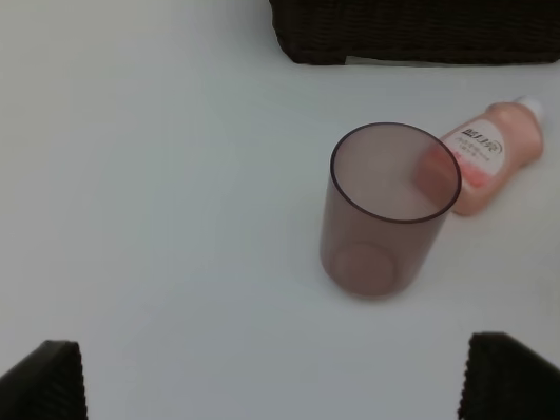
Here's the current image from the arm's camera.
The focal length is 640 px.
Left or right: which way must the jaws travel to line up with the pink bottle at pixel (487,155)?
Right
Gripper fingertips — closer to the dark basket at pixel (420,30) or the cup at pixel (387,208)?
The cup
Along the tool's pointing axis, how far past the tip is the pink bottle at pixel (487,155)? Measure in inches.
11.7 in
